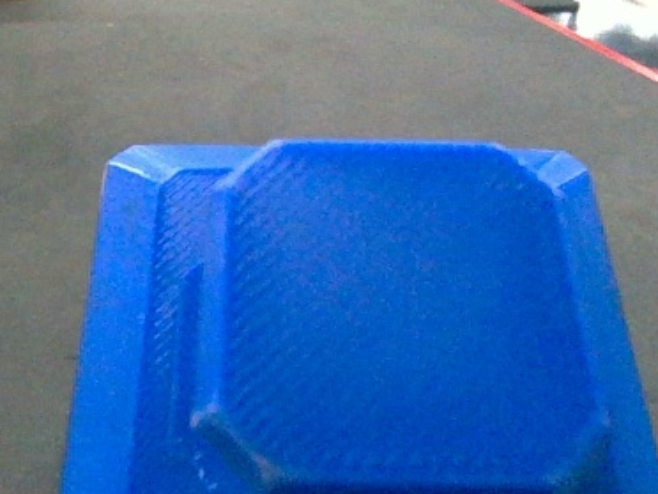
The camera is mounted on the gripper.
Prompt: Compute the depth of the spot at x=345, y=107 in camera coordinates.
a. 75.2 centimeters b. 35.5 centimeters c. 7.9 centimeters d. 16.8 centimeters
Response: a.

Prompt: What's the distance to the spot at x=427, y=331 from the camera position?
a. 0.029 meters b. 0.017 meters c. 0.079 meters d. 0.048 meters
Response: c.

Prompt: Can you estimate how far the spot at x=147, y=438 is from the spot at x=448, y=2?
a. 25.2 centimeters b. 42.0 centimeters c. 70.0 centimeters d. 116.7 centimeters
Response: d.

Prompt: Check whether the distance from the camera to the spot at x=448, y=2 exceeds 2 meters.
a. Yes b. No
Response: b.

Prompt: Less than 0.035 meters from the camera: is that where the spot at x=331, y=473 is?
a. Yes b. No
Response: b.

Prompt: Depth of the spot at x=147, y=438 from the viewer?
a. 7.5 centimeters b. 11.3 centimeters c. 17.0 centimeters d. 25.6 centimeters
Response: a.

